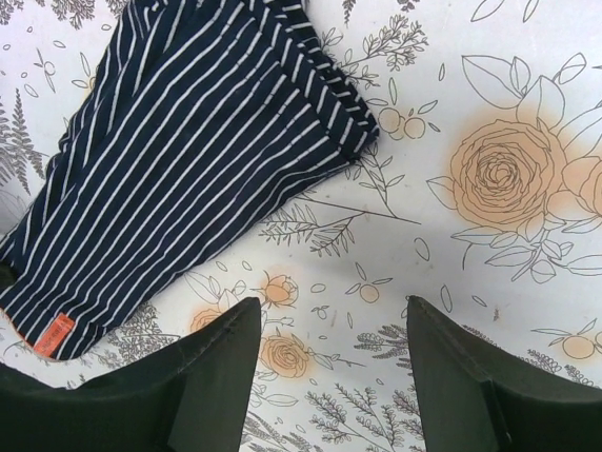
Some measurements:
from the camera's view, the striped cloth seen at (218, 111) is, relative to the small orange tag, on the right.
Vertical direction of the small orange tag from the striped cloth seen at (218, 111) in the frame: down
